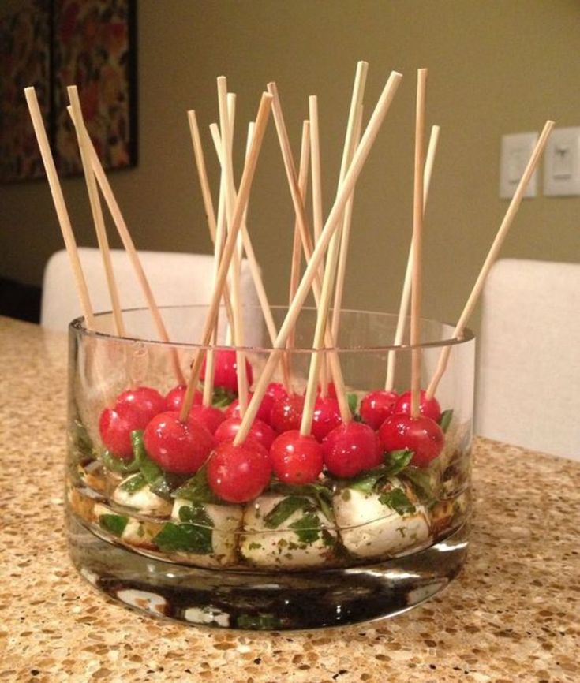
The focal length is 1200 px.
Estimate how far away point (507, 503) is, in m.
0.49
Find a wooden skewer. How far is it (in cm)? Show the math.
Location: (319, 251)
Opposite edges: (237, 443), (394, 71)
Span in the image = √((394 − 237)² + (443 − 71)²) = 404 px
Actual span ≈ 12.1 cm
Depth = focal length × actual span ÷ span in the image = 1200 × 12.1 ÷ 404 = 35.9 cm
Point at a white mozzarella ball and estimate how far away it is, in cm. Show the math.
Location: (378, 524)
Opposite edges: (334, 513), (429, 536)
Span in the image = √((429 − 334)² + (536 − 513)²) = 98 px
Actual span ≈ 3.0 cm
Depth = focal length × actual span ÷ span in the image = 1200 × 3.0 ÷ 98 = 36.7 cm
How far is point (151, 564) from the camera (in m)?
0.37
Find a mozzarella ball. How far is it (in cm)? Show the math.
Location: (284, 537)
Opposite edges: (243, 528), (333, 548)
Span in the image = √((333 − 243)² + (548 − 528)²) = 92 px
Actual span ≈ 2.8 cm
Depth = focal length × actual span ÷ span in the image = 1200 × 2.8 ÷ 92 = 36.5 cm
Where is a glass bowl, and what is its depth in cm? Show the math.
Location: (284, 524)
Opposite edges: (66, 473), (467, 498)
Span in the image = √((467 − 66)² + (498 − 473)²) = 402 px
Actual span ≈ 12.5 cm
Depth = focal length × actual span ÷ span in the image = 1200 × 12.5 ÷ 402 = 37.3 cm
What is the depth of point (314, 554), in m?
0.36
